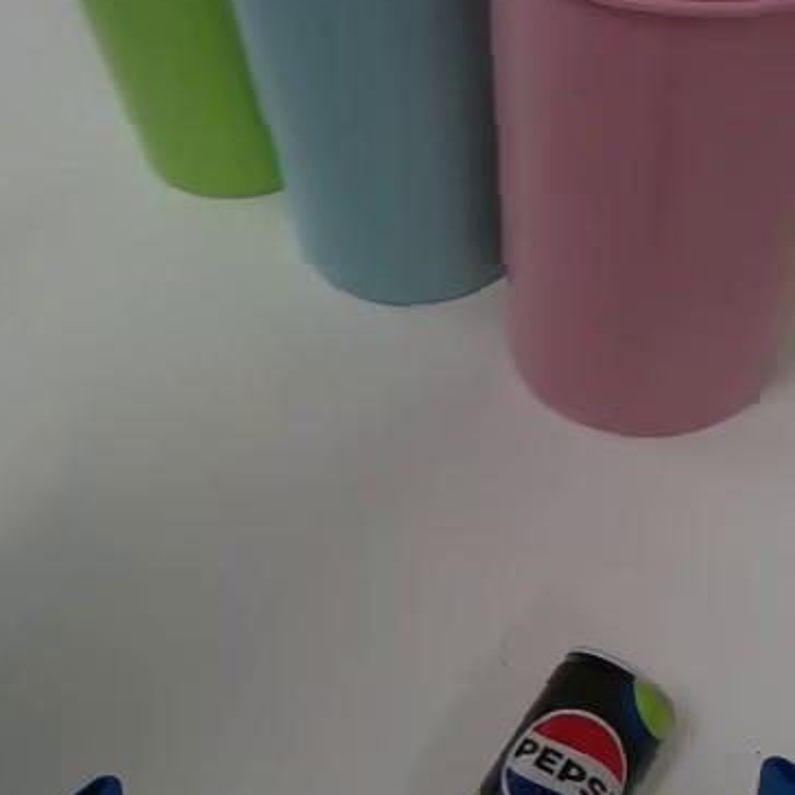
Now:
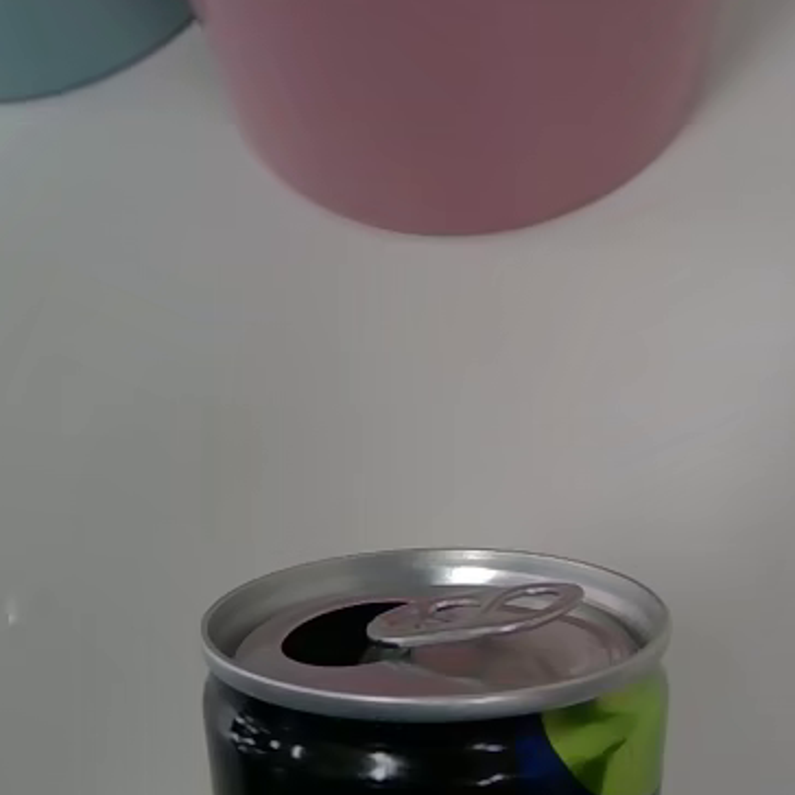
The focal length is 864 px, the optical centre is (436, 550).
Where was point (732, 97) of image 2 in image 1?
[785, 392]
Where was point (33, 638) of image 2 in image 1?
[347, 580]
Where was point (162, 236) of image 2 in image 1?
[454, 393]
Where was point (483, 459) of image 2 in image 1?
[600, 549]
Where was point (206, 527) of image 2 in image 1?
[448, 548]
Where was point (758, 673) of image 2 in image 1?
[717, 687]
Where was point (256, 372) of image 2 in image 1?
[490, 476]
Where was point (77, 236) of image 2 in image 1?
[408, 382]
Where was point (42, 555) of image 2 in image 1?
[359, 541]
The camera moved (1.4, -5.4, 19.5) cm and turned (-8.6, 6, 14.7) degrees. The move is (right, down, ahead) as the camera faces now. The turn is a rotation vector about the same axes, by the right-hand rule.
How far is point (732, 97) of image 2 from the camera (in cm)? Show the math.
Match in image 1: (785, 392)
Lens distortion: small
Corrected for the turn = (785, 392) rotated by (8.6, -6, -14.7) degrees = (630, 188)
Parallax in x = 630 - 732 = -102 px
Pixels from centre = 630 - 436 = 194 px
Depth = (focal length × move right - pixels from centre × move ahead) / parallax = (864 × 1.4 - 194 × 19.5) / (-102) = (1209.6 - 3783) / (-102) = -2573.4 / (-102) = 25.2 cm
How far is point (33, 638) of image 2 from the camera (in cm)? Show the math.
Match in image 1: (347, 580)
Lens distortion: small
Corrected for the turn = (347, 580) rotated by (8.6, -6, -14.7) degrees = (249, 485)
Parallax in x = 249 - 33 = 216 px
Pixels from centre = 249 - 436 = -187 px
Depth = (focal length × move right - pixels from centre × move ahead) / parallax = (864 × 1.4 - (-187) × 19.5) / 216 = (1209.6 - (-3646.5)) / 216 = 4856.1 / 216 = 22.5 cm
